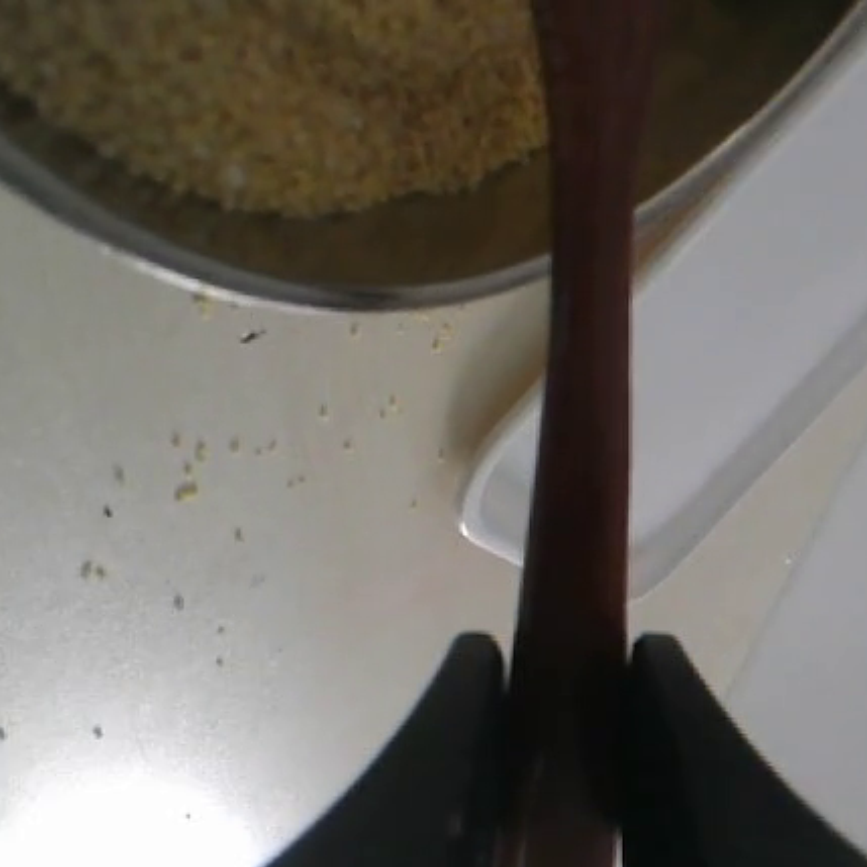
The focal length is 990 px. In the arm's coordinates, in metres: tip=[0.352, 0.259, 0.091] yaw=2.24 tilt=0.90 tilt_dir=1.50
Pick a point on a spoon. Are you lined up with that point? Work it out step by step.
Spoon: pixel (595, 41)
Going straight down, the gripper lands at: (149, 276)
Offset right in the picture ≈ 0.033 m
Offset up in the picture ≈ 0.058 m
Picture right, in the arm's axes = (cos(yaw), sin(yaw)) = (cos(2.24), sin(2.24)) = (-0.620, 0.784)
Picture up, in the arm's axes = (-sin(yaw), cos(yaw)) = (-0.784, -0.620)
Move = offset right × picture right + offset up × picture up = 0.033 × (-0.620, 0.784) + 0.058 × (-0.784, -0.620) = (-0.066, -0.010) m
Goal = tip + move = (0.352, 0.259) + (-0.066, -0.010) = (0.286, 0.249) m
Distance to move = √((-0.066)² + (-0.010)²) = 0.067 m
Lined up (within 0.02 m)? 0.067 ≥ 0.02, so no
